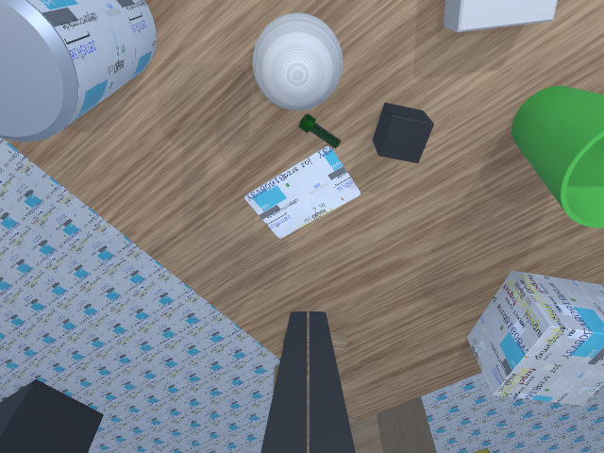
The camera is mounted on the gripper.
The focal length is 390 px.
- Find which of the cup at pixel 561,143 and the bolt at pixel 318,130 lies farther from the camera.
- The bolt
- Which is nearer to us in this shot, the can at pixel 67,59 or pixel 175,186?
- The can at pixel 67,59
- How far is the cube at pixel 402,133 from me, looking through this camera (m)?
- 0.272 metres
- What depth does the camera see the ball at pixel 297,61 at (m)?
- 0.221 metres
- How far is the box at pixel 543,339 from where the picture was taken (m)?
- 0.335 metres
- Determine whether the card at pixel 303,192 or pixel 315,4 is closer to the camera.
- Pixel 315,4
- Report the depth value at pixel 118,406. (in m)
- 2.134 metres
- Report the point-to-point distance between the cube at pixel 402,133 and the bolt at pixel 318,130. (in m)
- 0.061 metres
